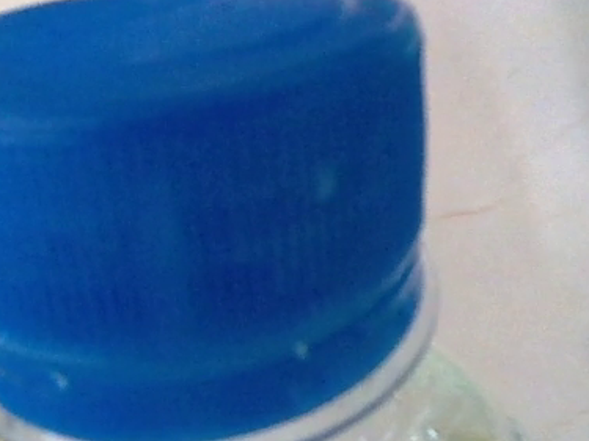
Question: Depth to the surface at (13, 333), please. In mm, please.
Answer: 80 millimeters

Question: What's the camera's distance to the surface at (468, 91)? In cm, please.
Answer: 36.8 centimeters

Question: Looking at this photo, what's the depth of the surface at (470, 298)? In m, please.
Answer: 0.321 meters

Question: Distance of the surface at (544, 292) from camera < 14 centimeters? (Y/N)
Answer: N

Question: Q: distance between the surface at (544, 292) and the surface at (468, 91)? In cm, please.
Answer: 12.9 centimeters

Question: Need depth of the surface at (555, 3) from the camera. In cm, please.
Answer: 35.0 centimeters

